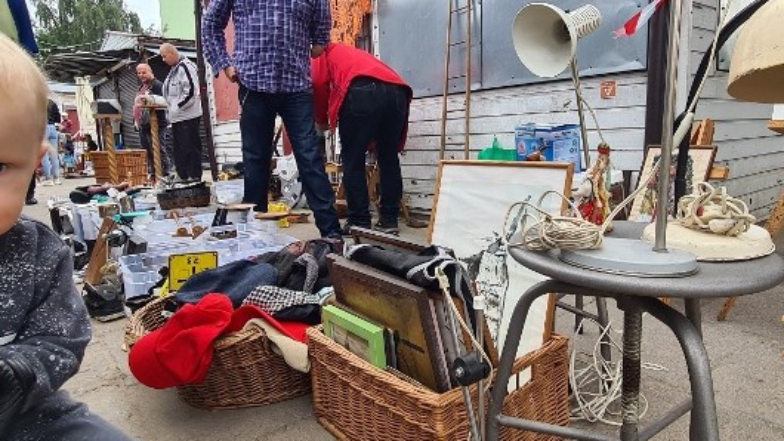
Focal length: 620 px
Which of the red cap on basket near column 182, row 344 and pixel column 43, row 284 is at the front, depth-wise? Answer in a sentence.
Depth-wise, of the red cap on basket near column 182, row 344 and pixel column 43, row 284, the nearer is pixel column 43, row 284.
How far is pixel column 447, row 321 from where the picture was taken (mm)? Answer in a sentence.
From the lens, pixel column 447, row 321 is about 882 millimetres away.
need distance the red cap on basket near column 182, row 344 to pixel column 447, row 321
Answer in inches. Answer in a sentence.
The segment joining the red cap on basket near column 182, row 344 and pixel column 447, row 321 has a length of 19.1 inches.
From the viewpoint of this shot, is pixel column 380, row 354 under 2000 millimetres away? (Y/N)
Y.
